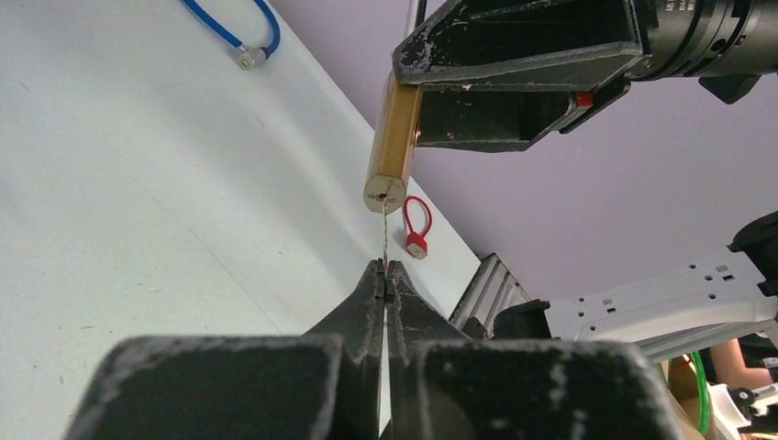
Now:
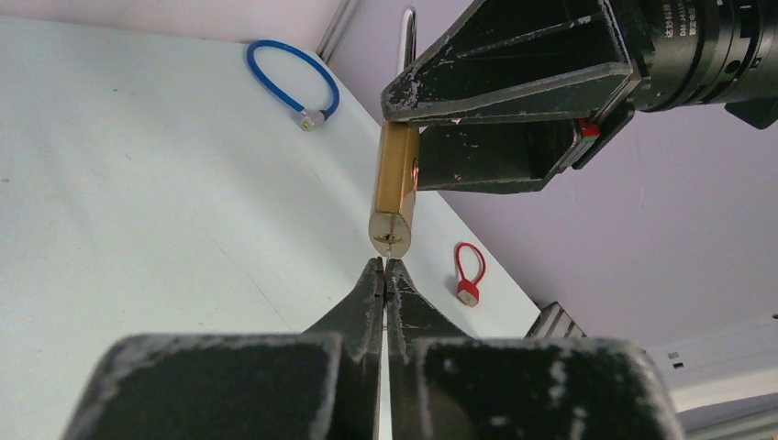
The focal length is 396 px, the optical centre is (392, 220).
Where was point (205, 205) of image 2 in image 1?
[134, 150]
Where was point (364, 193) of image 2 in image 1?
[311, 142]
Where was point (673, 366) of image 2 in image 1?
[607, 311]
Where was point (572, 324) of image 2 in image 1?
[508, 273]
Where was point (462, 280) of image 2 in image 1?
[411, 233]
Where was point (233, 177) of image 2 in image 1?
[165, 118]
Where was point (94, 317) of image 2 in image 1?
[4, 281]
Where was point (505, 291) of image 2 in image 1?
[450, 243]
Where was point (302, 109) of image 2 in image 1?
[240, 44]
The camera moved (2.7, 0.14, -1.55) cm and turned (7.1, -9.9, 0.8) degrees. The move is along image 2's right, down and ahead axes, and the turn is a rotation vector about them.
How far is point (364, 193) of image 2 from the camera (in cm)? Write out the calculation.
Match in image 1: (311, 142)
Lens distortion: small
Corrected for the turn = (311, 142) rotated by (-7.1, 9.9, -0.8) degrees = (381, 194)
Shift in x = 381 - 364 = 17 px
Pixels from centre = 381 - 392 = -11 px
Depth = (focal length * move right - pixels from centre * move ahead) / shift = (396 * 2.7 - (-11) * (-1.55)) / 17 = (1069.2 - 17.05) / 17 = 1052.15 / 17 = 61.9 cm
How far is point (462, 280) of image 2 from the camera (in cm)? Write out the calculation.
Match in image 1: (411, 233)
Lens distortion: small
Corrected for the turn = (411, 233) rotated by (-7.1, 9.9, -0.8) degrees = (482, 283)
Shift in x = 482 - 462 = 20 px
Pixels from centre = 482 - 392 = 90 px
Depth = (focal length * move right - pixels from centre * move ahead) / shift = (396 * 2.7 - 90 * (-1.55)) / 20 = (1069.2 - (-139.5)) / 20 = 1208.7 / 20 = 60.4 cm
